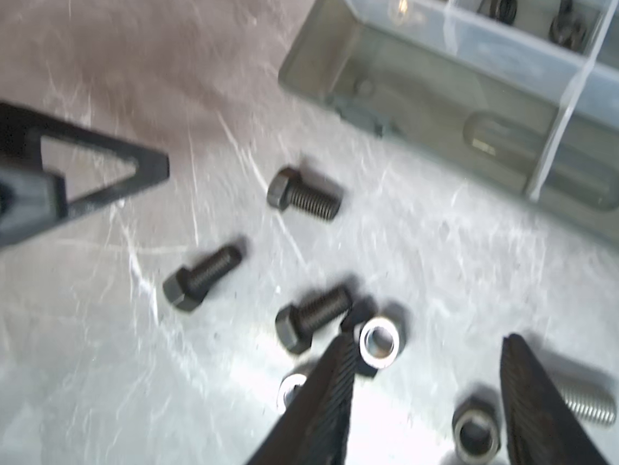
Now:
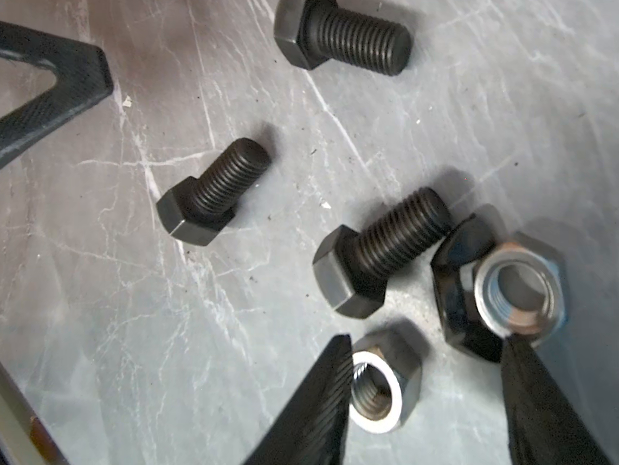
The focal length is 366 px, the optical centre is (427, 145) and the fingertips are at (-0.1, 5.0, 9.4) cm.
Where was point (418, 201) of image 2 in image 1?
[337, 290]
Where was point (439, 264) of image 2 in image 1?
[344, 325]
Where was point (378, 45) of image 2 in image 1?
[324, 206]
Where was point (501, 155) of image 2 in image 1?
[380, 268]
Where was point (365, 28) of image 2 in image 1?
[318, 198]
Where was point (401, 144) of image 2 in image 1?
[328, 257]
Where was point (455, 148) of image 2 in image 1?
[357, 262]
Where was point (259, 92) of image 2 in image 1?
[239, 213]
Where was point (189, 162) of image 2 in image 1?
[174, 252]
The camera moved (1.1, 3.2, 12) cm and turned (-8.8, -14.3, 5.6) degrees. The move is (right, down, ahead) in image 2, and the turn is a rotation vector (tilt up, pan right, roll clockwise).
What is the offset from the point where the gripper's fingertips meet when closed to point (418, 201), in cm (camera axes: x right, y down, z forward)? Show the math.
Same point in image 1: (337, 290)
Lens distortion: small, but non-square pixels can throw off triangulation
Depth by eye ≈ 10.6 cm
Right of the camera = (x − centre x) × depth / focal length = (418 − 427) × 10.6 / 366 = -0.3 cm
Down from the camera = (y − centre y) × depth / focal length = (201 − 145) × 10.6 / 366 = 1.6 cm
Offset = (right, down, depth) − fingertips = (-0.3, 1.6, 10.6) − (-0.1, 5.0, 9.4) = (-0.2, -3.4, 1.2) cm
Between the fingers? no
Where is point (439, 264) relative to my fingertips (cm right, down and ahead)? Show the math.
Same point in image 1: (344, 325)
Lens distortion: small, but non-square pixels can throw off triangulation
Depth by eye ≈ 10.1 cm
Right of the camera ≈ 0.3 cm
Down from the camera ≈ 3.1 cm
Offset = (right, down, depth) − fingertips = (0.3, 3.1, 10.1) − (-0.1, 5.0, 9.4) = (0.4, -1.9, 0.7) cm
Between the fingers? maybe
